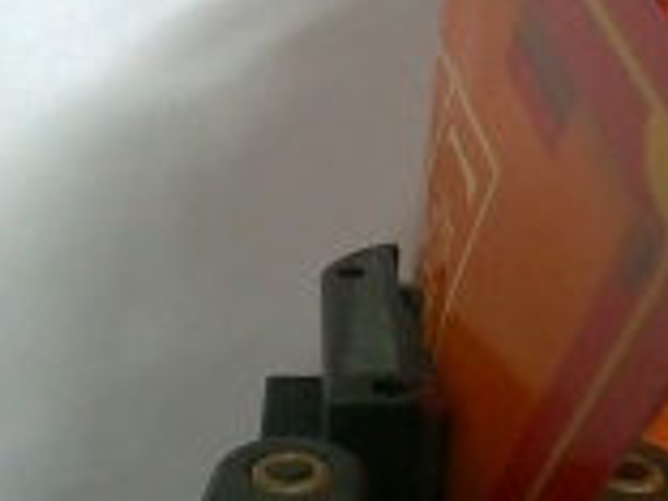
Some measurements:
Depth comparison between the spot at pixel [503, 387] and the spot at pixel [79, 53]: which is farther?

spot at pixel [79, 53]

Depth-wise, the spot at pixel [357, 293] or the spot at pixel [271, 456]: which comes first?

spot at pixel [271, 456]

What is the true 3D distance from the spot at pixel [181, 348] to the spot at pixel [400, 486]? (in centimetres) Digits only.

4.7

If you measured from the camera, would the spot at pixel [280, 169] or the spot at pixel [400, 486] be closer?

spot at pixel [400, 486]

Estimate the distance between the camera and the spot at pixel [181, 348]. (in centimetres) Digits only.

11.7

